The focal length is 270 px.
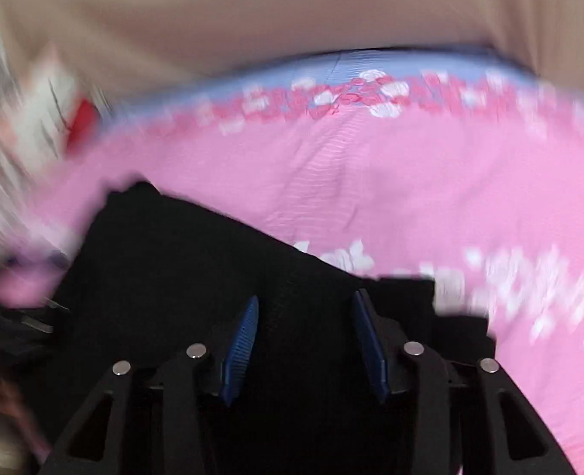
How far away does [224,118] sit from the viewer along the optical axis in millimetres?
320

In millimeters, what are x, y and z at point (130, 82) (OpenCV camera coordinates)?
(-406, -378, 482)

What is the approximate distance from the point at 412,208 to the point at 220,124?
0.263 metres

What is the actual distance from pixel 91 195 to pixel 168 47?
0.310 metres

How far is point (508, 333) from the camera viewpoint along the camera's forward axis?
92 millimetres

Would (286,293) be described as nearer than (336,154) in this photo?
Yes

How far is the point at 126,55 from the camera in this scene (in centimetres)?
39.4

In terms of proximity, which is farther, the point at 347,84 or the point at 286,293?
the point at 347,84

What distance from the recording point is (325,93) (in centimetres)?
29.2

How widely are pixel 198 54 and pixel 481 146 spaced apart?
1.555ft

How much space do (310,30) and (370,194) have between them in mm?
300

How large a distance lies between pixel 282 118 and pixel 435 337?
0.853ft

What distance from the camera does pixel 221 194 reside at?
0.216 metres

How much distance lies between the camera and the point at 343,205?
171 mm

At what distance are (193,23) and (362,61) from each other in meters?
0.279

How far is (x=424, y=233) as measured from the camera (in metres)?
0.142

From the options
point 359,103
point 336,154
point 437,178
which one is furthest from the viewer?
point 359,103

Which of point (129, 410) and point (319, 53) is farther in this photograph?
point (319, 53)

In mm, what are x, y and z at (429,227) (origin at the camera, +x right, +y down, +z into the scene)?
(82, -6, 144)

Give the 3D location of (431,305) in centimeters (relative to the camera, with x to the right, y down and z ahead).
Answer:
(6.5, 3.2, 10.9)

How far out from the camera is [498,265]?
115mm

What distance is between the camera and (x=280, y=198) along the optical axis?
0.191 metres

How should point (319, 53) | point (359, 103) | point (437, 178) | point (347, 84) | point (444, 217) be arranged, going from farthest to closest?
point (319, 53)
point (347, 84)
point (359, 103)
point (437, 178)
point (444, 217)
